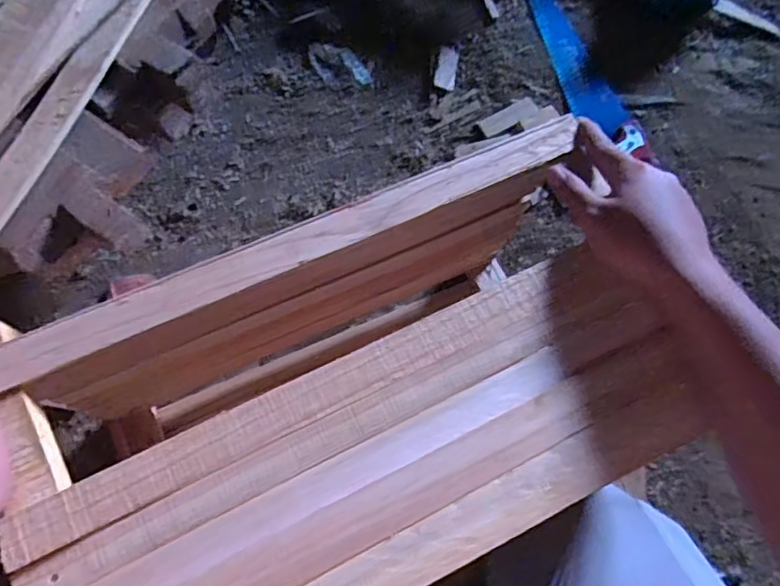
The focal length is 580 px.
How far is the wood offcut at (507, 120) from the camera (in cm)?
91.5
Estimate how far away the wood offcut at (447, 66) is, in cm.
93.7
